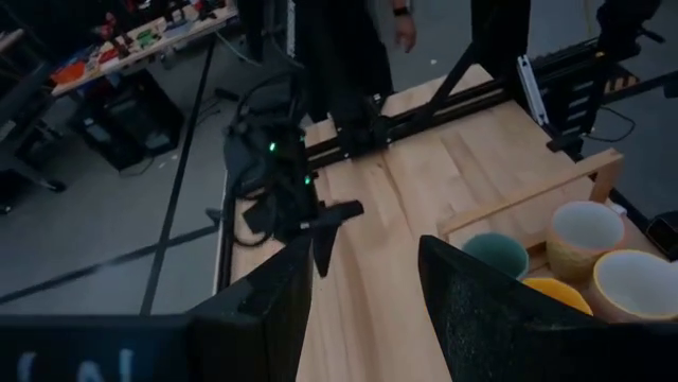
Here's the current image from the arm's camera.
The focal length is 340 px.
[request] Depth ordering question: point column 461, row 24 in front of point column 429, row 224 relative to the camera?
[A] Yes [B] No
[reply] [B] No
[request] Is it more than 170 cm from the camera to point column 455, row 24?
[A] No [B] Yes
[reply] [B] Yes
[request] From the camera's point of view, which is nearer: point column 427, row 340 or point column 73, row 80?
[A] point column 427, row 340 [B] point column 73, row 80
[reply] [A] point column 427, row 340
[request] How much more distant than point column 474, row 198 is point column 175, row 230?
[A] 170 cm [B] 266 cm [C] 415 cm
[reply] [A] 170 cm
[request] What's the as-the-crow-flies distance from point column 175, row 230 to point column 429, row 224?
[A] 432 cm [B] 109 cm [C] 217 cm
[reply] [C] 217 cm
[request] Tell me how far it is between point column 427, row 340 and point column 474, row 198.
[A] 29 cm [B] 44 cm
[reply] [A] 29 cm
